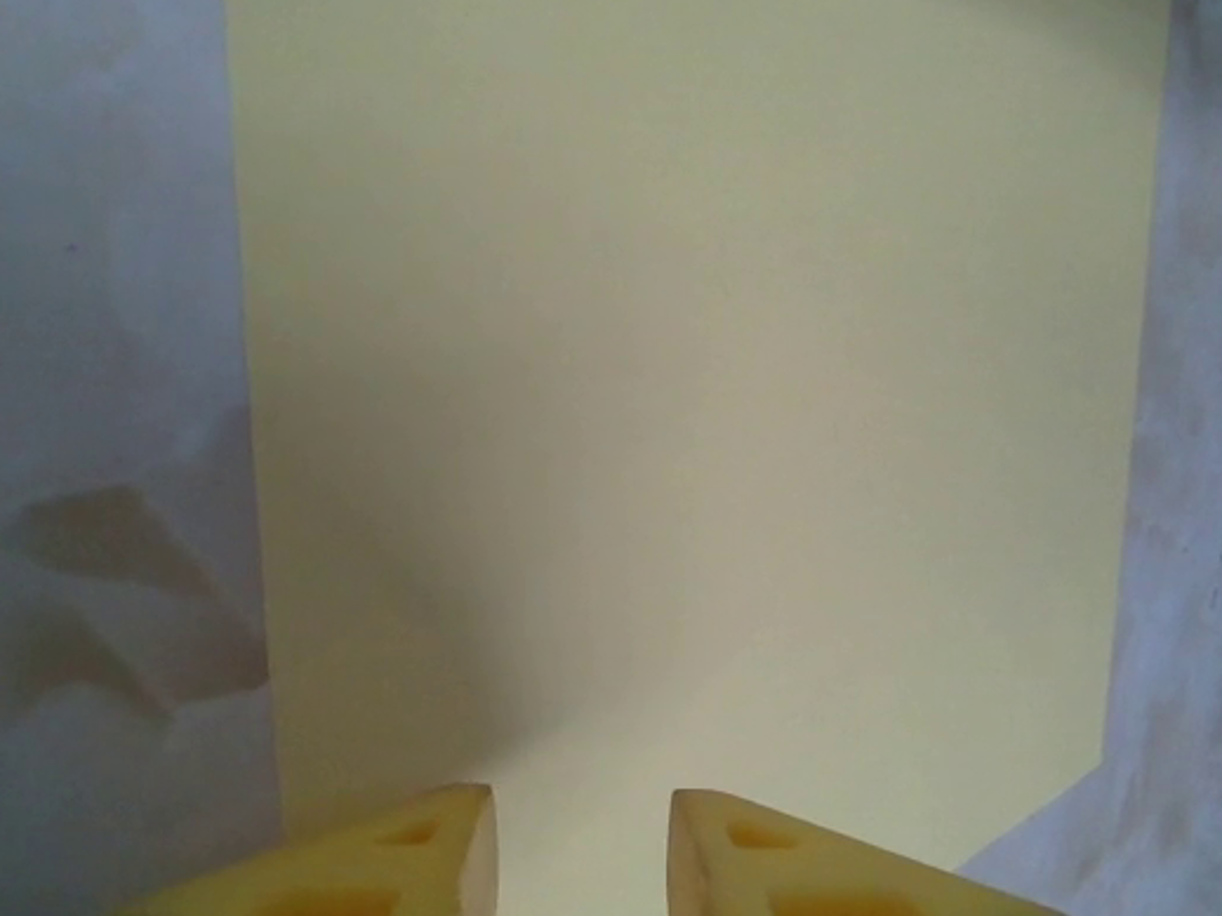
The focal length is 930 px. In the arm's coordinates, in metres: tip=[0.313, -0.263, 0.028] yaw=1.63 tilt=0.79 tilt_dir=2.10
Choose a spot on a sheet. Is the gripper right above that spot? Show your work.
Sheet: at (698, 347)
Where the gripper would land: (502, 788)
Error right in the image ≈ 0.029 m
Error up in the image ≈ 0.049 m
Image right, in the arm's axes = (cos(yaw), sin(yaw)) = (cos(1.63), sin(1.63)) = (-0.059, 0.998)
Image up, in the arm's axes = (-sin(yaw), cos(yaw)) = (-0.998, -0.059)
Move = error right × image right + error up × image up = 0.029 × (-0.059, 0.998) + 0.049 × (-0.998, -0.059) = (-0.051, 0.026) m
Goal = tip + move = (0.313, -0.263) + (-0.051, 0.026) = (0.262, -0.237) m
Distance to move = √((-0.051)² + 0.026²) = 0.057 m
Lined up (within 0.02 m)? 0.057 ≥ 0.02, so no
